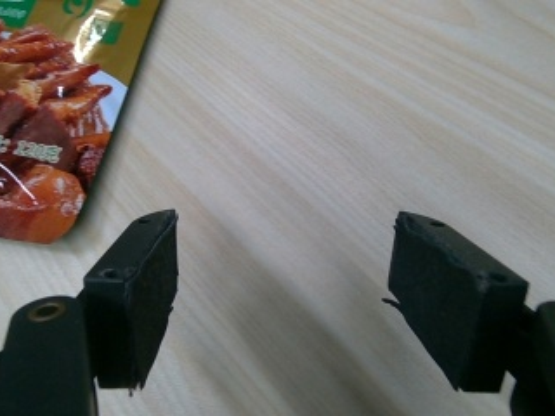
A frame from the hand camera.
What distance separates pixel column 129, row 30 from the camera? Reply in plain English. Pixel column 129, row 30 appears at a camera distance of 6.5 inches.
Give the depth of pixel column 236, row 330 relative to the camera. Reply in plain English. Pixel column 236, row 330 lies at roughly 4.8 inches from the camera.
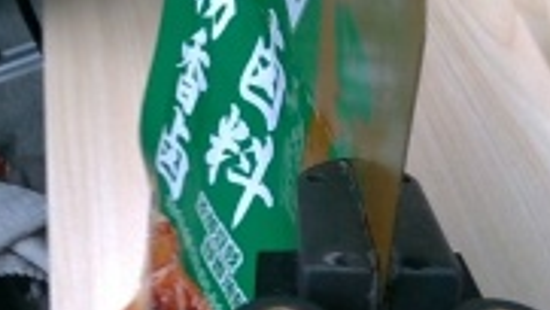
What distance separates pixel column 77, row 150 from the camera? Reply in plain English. Pixel column 77, row 150 appears at a camera distance of 13.6 inches.
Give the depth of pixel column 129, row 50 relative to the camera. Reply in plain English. Pixel column 129, row 50 lies at roughly 14.8 inches from the camera.
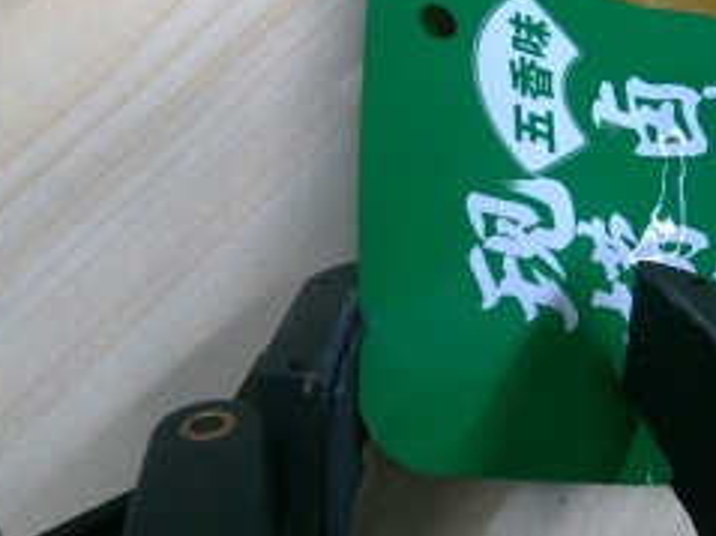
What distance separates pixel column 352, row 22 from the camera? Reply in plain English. Pixel column 352, row 22 appears at a camera distance of 5.5 inches.
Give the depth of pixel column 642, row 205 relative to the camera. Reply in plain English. Pixel column 642, row 205 lies at roughly 4.7 inches from the camera.
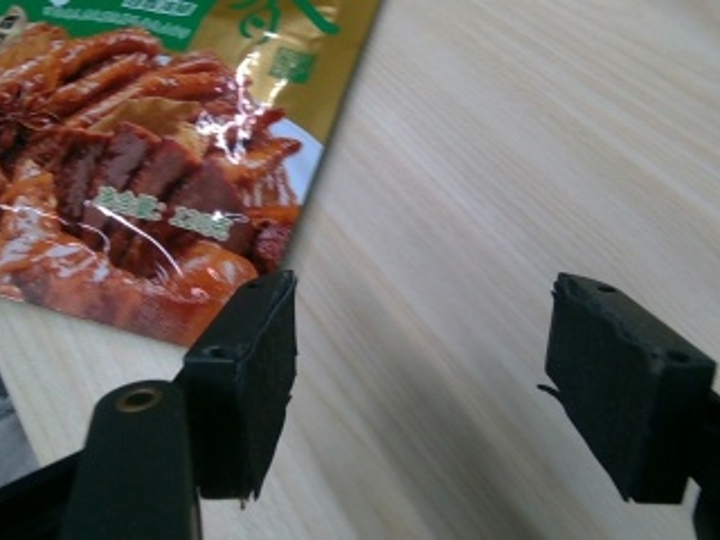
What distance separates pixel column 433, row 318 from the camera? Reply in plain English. Pixel column 433, row 318 appears at a camera distance of 5.3 inches.
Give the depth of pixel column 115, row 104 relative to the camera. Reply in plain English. Pixel column 115, row 104 lies at roughly 6.5 inches from the camera.
